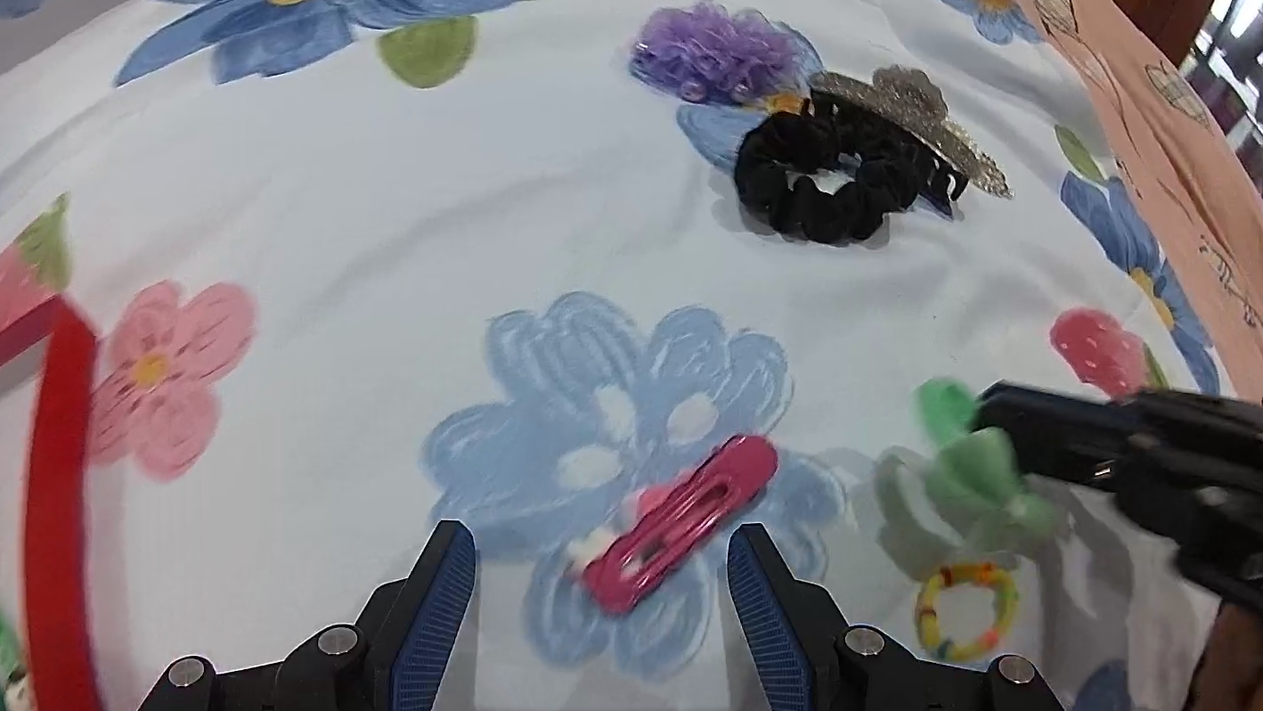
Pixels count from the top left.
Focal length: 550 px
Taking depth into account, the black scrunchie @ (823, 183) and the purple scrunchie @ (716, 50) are 3.7 inches apart.
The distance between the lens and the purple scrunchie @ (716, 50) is 8.6 inches.
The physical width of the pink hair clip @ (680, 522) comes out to 0.7 inches.
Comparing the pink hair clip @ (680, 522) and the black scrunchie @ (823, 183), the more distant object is the black scrunchie.
